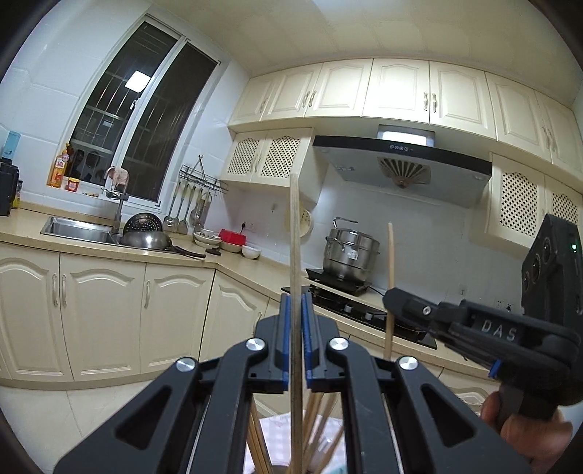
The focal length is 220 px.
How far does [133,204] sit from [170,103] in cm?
79.0

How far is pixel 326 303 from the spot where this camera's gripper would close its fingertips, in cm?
92.3

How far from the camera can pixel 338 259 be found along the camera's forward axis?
1.082m

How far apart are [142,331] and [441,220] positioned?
1.781 meters

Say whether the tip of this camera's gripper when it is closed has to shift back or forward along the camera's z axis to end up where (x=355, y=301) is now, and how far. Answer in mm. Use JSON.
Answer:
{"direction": "forward", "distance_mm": 842}

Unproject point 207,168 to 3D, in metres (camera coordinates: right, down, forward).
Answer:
(-0.676, -0.594, 1.611)

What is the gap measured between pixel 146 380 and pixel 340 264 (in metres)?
1.296

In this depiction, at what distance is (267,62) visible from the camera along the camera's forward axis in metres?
1.417

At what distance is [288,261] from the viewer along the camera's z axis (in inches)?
65.41

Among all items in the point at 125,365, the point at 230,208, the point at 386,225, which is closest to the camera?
the point at 125,365

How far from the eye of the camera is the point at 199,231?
1.640 m

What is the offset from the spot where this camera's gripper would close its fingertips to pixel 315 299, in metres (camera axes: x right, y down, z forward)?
(0.102, 0.231, 0.913)

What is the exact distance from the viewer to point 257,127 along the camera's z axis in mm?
1532

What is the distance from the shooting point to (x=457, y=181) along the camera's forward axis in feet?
2.730

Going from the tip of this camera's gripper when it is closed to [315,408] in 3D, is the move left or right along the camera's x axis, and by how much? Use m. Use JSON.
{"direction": "right", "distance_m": 0.022}

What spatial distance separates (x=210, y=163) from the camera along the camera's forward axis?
1.610 metres

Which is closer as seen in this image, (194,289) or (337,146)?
(337,146)

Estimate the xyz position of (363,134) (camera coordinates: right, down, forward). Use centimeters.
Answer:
(41.6, -65.4, 118.8)

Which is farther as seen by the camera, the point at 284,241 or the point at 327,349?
the point at 284,241

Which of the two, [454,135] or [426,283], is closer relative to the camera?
[454,135]

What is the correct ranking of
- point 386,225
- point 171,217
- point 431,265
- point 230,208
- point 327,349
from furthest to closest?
1. point 230,208
2. point 171,217
3. point 386,225
4. point 431,265
5. point 327,349

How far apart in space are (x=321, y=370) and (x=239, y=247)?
1722 millimetres

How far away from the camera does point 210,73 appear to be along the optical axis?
4.455 feet

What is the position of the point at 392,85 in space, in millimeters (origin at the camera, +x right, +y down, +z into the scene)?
(560, -891, 941)

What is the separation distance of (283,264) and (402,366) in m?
1.612

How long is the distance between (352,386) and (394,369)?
0.020m

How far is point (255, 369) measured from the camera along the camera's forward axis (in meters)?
0.072
